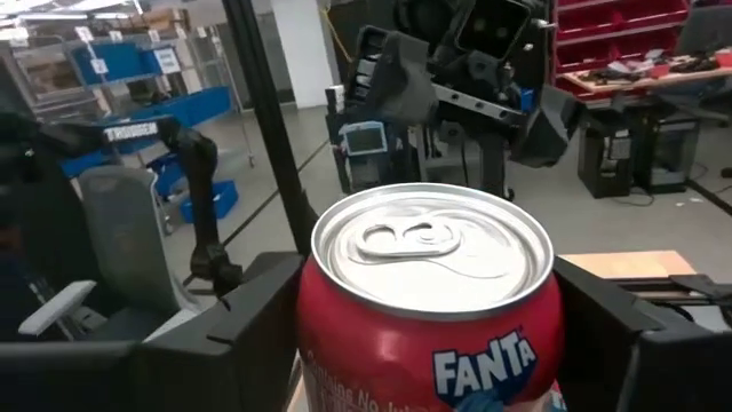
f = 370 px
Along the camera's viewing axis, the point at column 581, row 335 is 0.08 meters out.
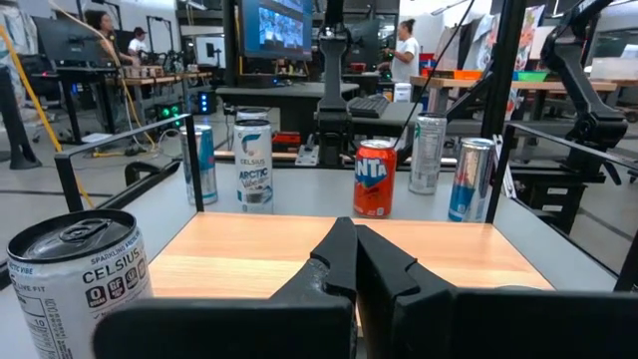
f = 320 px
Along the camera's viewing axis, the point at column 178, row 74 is 4.76 meters out.
